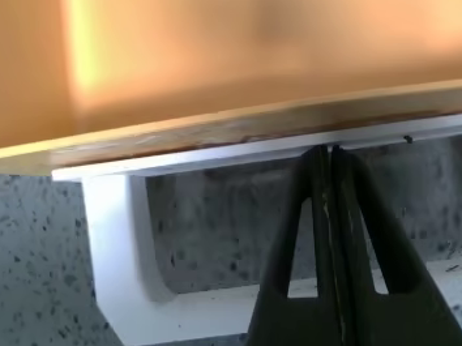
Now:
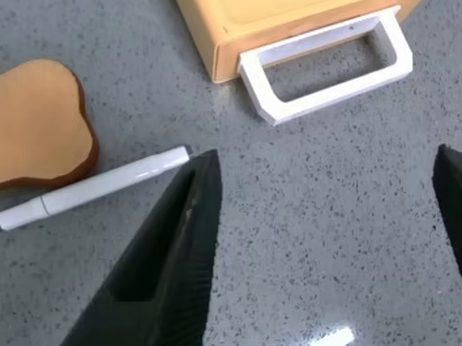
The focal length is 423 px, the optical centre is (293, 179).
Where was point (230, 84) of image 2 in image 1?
out of view
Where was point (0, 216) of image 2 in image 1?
out of view
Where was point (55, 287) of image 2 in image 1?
out of view
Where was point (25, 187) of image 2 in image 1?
out of view
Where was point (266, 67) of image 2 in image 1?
out of view
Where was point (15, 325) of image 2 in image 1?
out of view
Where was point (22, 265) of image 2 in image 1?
out of view
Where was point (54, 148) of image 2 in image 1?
out of view
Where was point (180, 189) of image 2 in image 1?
on the gripper
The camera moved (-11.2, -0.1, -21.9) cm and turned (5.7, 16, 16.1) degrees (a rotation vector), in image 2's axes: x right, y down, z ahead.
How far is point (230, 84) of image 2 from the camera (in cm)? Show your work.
Same point in image 1: out of view, so can't triangulate
Depth ≈ 37.1 cm
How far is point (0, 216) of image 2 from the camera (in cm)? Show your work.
Same point in image 1: out of view, so can't triangulate
Depth ≈ 29.9 cm
